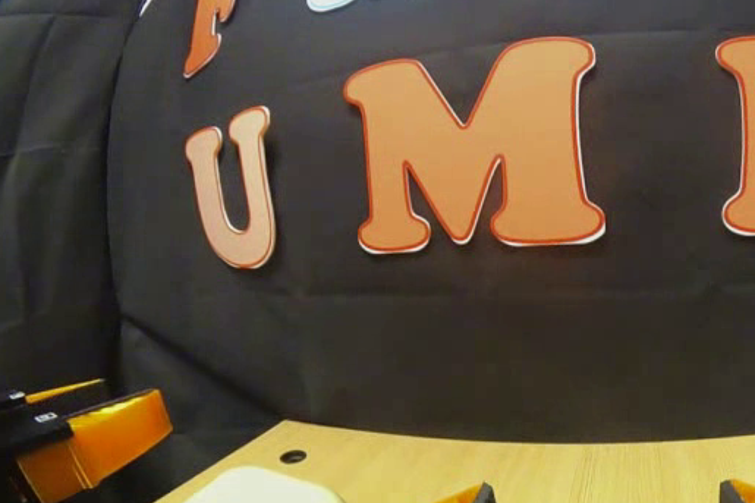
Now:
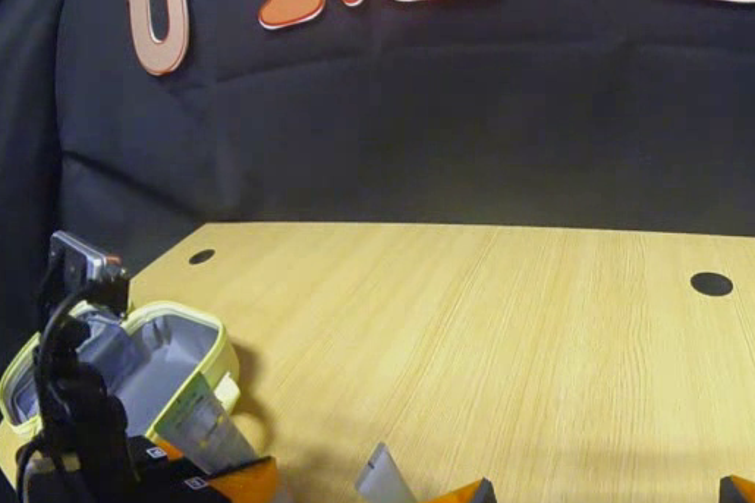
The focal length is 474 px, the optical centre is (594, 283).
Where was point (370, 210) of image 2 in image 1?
[469, 430]
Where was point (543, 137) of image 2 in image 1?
[641, 367]
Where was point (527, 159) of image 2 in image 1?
[626, 386]
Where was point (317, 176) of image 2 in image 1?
[415, 397]
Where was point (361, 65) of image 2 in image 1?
[466, 299]
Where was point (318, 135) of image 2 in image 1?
[419, 360]
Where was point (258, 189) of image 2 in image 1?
[348, 401]
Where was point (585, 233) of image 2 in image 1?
[680, 446]
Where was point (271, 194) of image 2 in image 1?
[363, 407]
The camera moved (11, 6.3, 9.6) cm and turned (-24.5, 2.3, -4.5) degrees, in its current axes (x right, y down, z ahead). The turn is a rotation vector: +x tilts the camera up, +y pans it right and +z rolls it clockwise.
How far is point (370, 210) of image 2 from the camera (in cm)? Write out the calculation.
Same point in image 1: (469, 430)
Lens distortion: too large to triangulate
Depth by eye ~ 70.2 cm
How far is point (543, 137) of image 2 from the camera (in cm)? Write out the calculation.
Same point in image 1: (641, 367)
Lens distortion: too large to triangulate
Depth by eye ~ 59.6 cm
